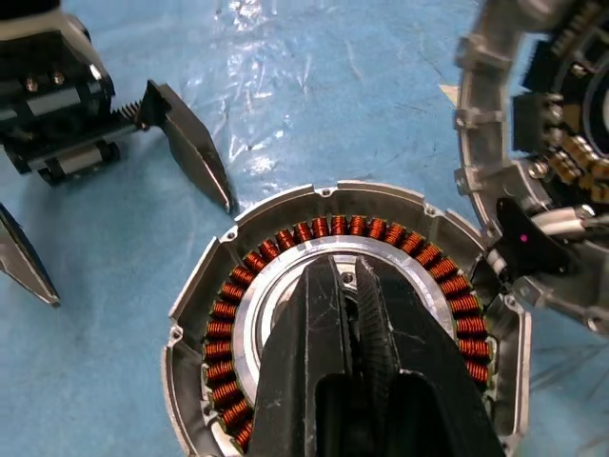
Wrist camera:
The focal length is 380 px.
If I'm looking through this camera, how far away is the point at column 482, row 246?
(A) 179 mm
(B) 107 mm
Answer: (B)
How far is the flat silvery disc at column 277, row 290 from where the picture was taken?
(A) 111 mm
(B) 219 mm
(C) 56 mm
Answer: (A)
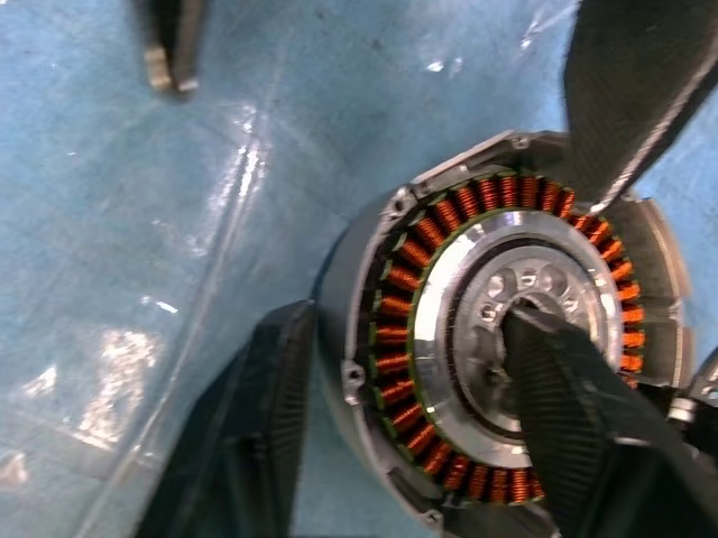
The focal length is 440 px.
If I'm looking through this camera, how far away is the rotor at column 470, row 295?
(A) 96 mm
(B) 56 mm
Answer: (A)
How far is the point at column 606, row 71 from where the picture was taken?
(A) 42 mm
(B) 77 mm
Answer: (B)
